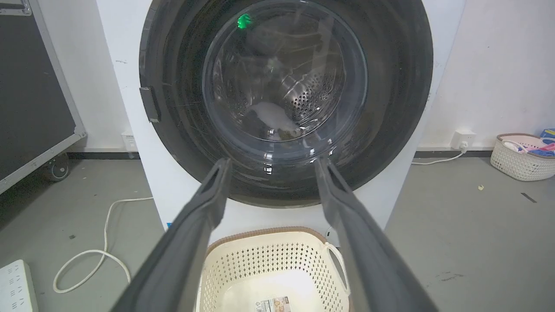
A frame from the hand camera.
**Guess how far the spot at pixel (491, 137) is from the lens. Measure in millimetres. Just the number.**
1096

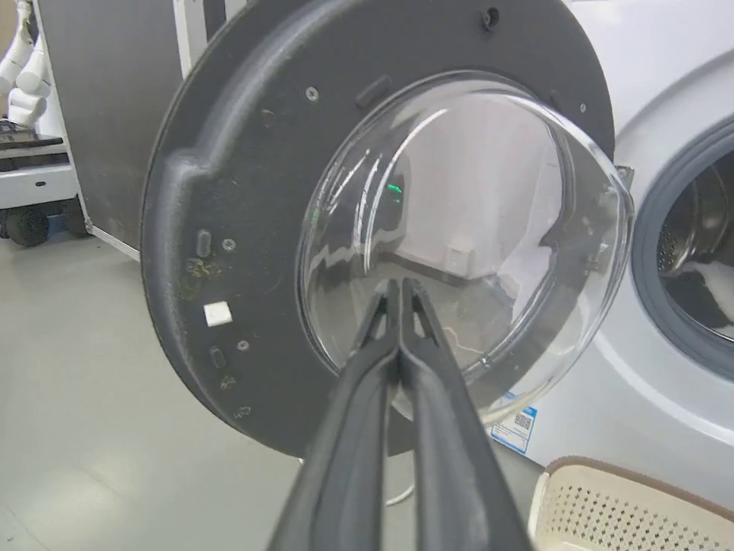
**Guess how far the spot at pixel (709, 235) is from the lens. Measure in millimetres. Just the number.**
656

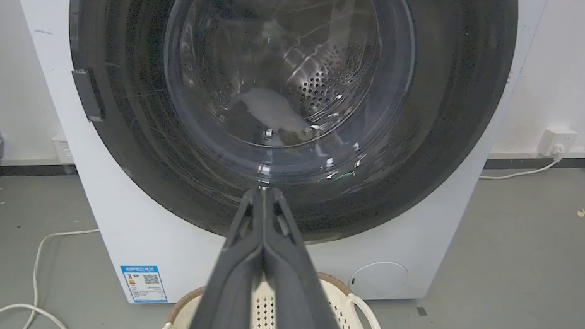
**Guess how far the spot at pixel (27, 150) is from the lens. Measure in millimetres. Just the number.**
999

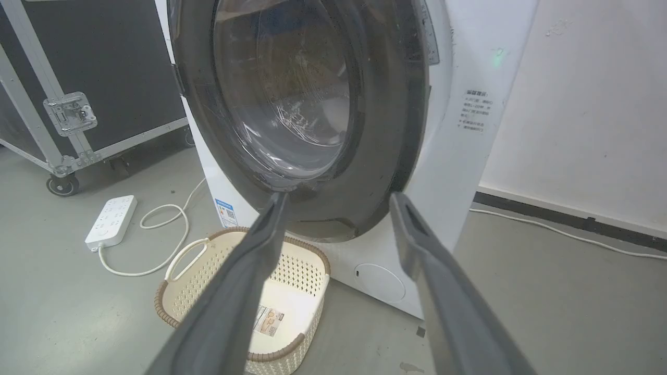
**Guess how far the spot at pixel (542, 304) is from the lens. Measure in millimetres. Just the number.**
589

